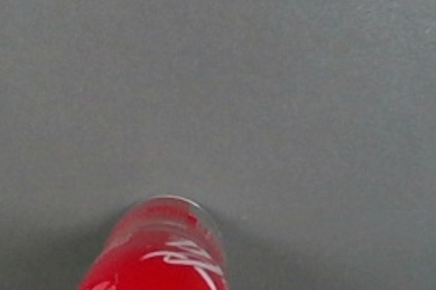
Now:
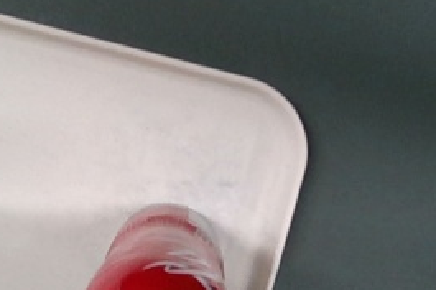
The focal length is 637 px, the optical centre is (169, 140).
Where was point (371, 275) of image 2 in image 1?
out of view
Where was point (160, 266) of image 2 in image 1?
moved
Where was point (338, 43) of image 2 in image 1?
out of view
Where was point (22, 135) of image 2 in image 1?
out of view
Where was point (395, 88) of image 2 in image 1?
out of view
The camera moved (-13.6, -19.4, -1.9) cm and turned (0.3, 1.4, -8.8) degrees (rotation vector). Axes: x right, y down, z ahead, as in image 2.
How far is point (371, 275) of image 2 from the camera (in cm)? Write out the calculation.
Same point in image 1: out of view, so can't triangulate
Depth: about 30.8 cm
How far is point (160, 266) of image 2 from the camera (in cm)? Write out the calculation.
Same point in image 1: it moved, so can't triangulate
Depth: about 19.4 cm
